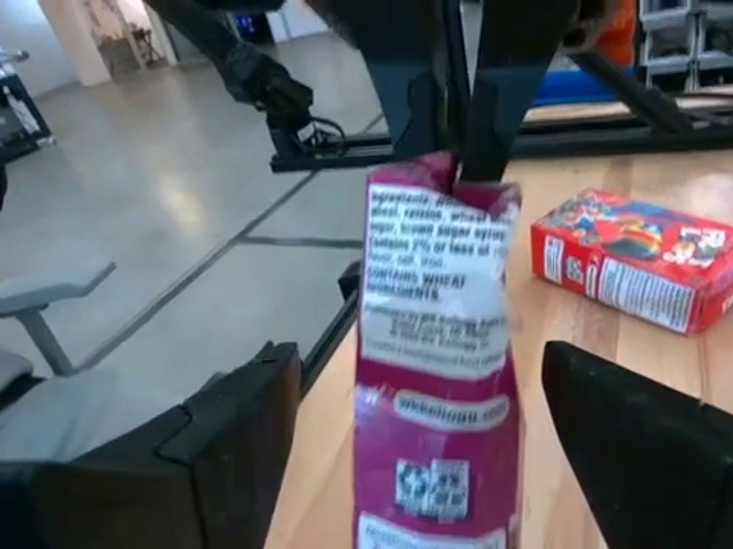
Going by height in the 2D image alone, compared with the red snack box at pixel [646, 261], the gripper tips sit lower.
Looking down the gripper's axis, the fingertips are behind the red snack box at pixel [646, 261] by 7.6 inches.
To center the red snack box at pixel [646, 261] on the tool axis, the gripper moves 6.3 inches right and 1.6 inches down.
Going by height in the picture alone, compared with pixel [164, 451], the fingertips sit higher.
